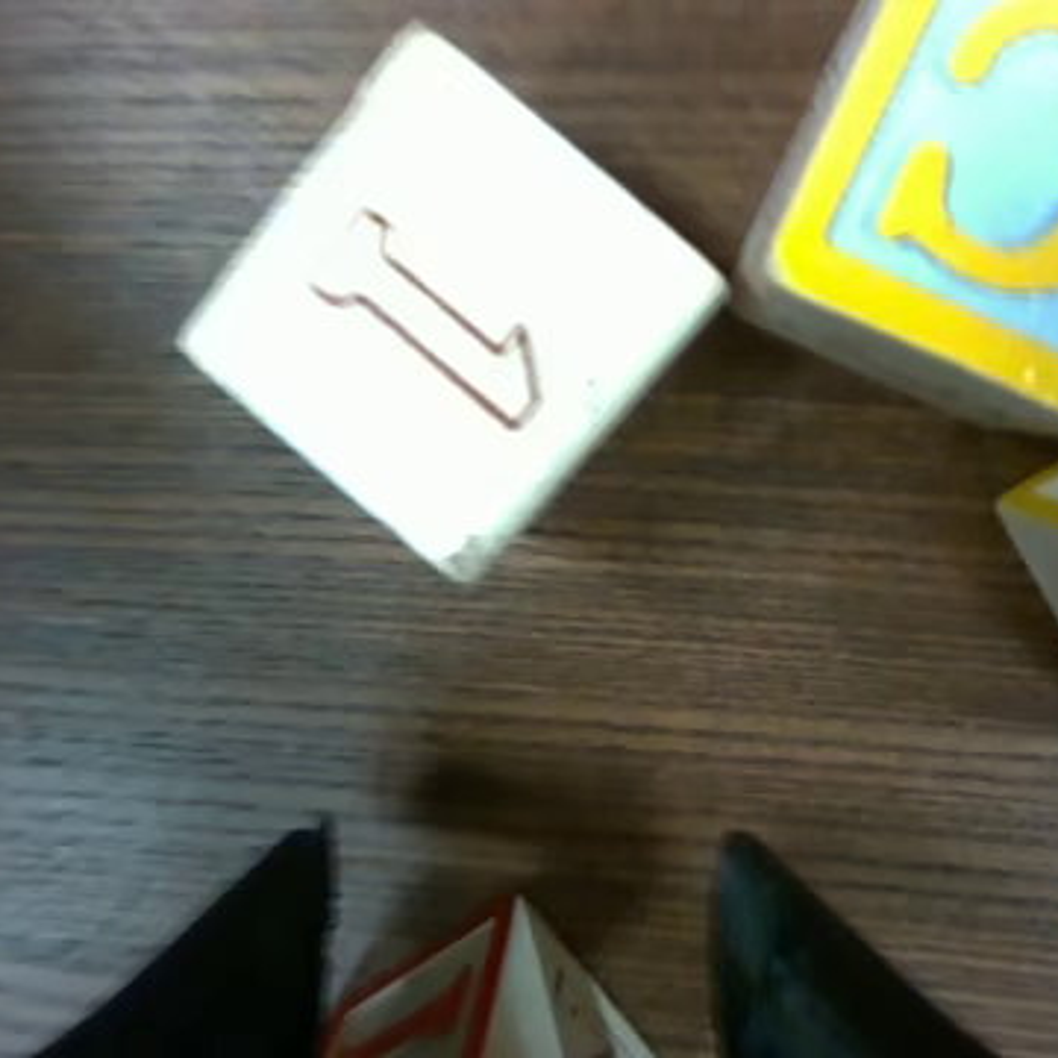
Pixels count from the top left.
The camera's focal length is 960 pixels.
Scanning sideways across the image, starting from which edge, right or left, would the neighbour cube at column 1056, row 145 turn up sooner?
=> right
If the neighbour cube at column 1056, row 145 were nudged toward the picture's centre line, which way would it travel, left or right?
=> left
